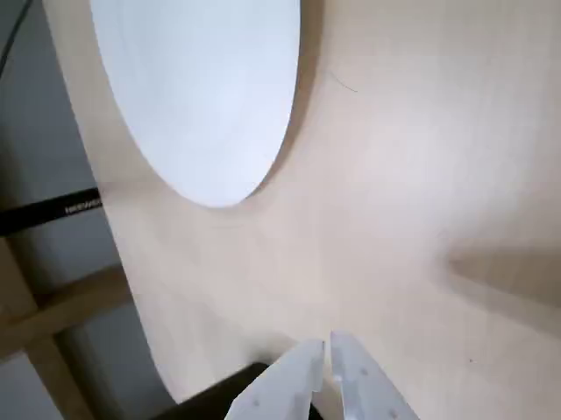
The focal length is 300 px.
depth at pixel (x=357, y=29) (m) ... 0.109
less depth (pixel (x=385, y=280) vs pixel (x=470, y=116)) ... pixel (x=470, y=116)
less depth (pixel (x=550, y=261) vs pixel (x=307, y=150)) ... pixel (x=550, y=261)
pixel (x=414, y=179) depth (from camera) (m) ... 0.113
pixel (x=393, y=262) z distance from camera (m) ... 0.129
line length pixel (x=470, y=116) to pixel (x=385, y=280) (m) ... 0.070
